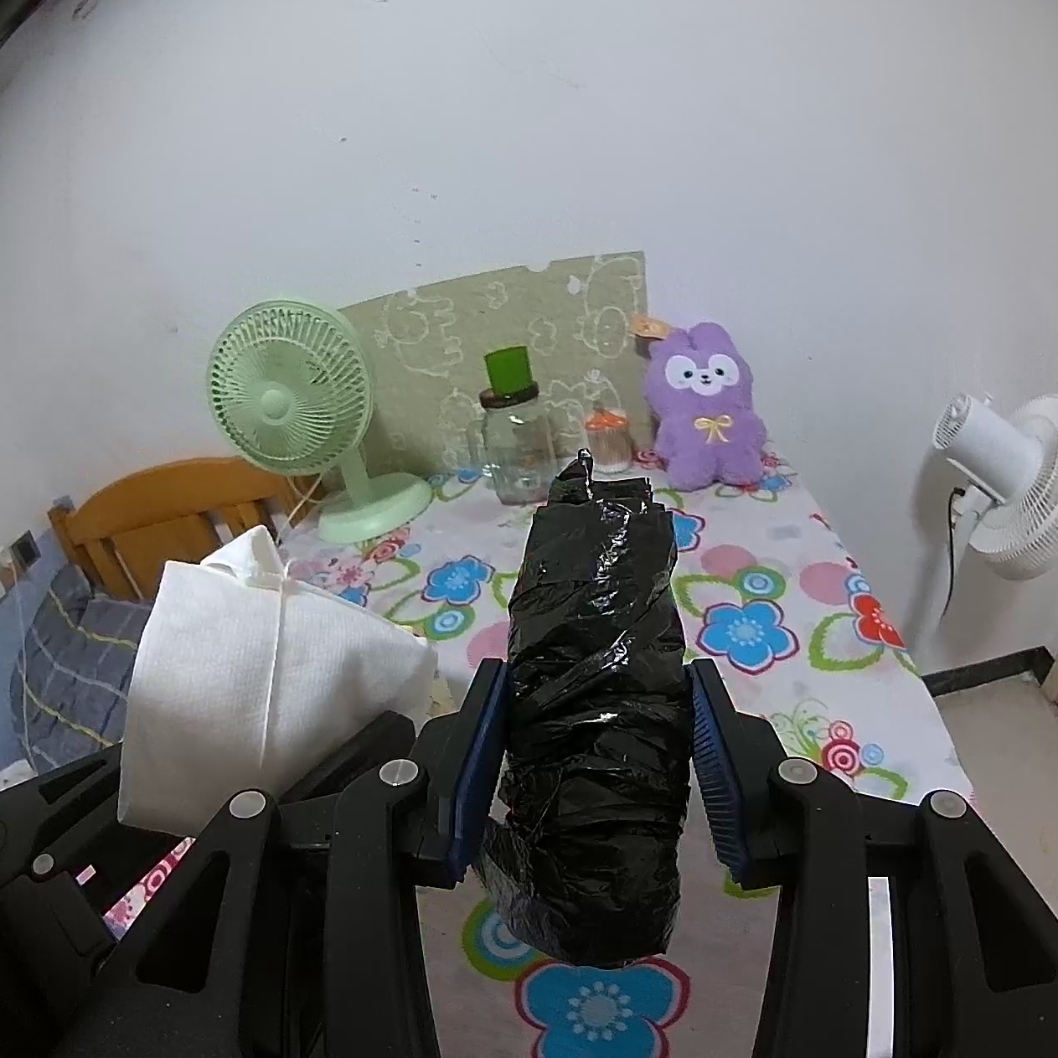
Question: If the camera fired its flash, would the white fan at (1035, 470) catch less of that light than the black plastic bag roll?
Answer: yes

Question: If this photo were printed on thin paper and held up to a light, would the green fan at (291, 379) look to the left or right of the black plastic bag roll when seen from the front?
Answer: left

Question: Under the rule 'ignore the black plastic bag roll unless it is the nearer of it and the green fan at (291, 379) to the lens', is the black plastic bag roll ignored?
Answer: no

Question: Reading the picture as a north-up map, is the white fan at (1035, 470) further south than the black plastic bag roll?
Answer: no

Question: For someone standing across from the camera and looking straight back at it, is the green fan at (291, 379) to the left or right of the white fan at (1035, 470)?
Answer: right

Question: A person stands opposite the camera, facing it. Is 'reach left from the purple plush' the right advice for getting the white fan at (1035, 470)?
Answer: yes

